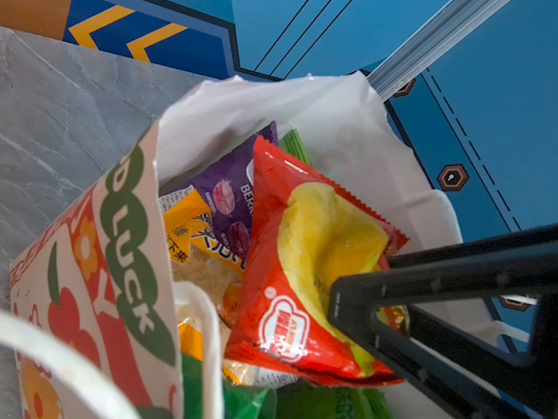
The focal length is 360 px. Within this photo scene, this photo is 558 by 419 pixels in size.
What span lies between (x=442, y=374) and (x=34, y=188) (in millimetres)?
360

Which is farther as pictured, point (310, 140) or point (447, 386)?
point (310, 140)

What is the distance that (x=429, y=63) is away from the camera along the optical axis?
770 mm

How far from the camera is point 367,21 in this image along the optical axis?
682 mm

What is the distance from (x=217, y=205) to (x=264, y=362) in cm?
8.2

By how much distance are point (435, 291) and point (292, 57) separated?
611mm

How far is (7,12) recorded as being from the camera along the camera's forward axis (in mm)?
385

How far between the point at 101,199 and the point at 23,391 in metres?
0.207

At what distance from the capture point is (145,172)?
98 millimetres

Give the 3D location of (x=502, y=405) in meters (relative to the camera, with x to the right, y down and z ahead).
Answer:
(0.060, 0.052, 0.120)

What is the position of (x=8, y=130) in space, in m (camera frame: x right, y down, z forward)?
(-0.282, -0.081, 0.327)

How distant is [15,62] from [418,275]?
0.457m

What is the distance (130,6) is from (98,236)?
1.490 ft

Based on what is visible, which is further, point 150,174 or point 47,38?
point 47,38

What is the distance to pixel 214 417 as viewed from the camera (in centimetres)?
8.5

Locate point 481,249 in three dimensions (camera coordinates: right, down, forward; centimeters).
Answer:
(6.9, 1.4, 15.5)

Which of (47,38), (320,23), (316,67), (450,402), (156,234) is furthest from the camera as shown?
(316,67)

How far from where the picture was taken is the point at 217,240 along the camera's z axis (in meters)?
0.182

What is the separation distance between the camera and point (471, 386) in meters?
0.123

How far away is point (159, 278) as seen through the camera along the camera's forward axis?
88 millimetres

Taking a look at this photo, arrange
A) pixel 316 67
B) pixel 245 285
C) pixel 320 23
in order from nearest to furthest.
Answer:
pixel 245 285, pixel 320 23, pixel 316 67

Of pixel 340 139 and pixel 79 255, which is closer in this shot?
pixel 79 255

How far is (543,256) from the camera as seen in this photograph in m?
0.111
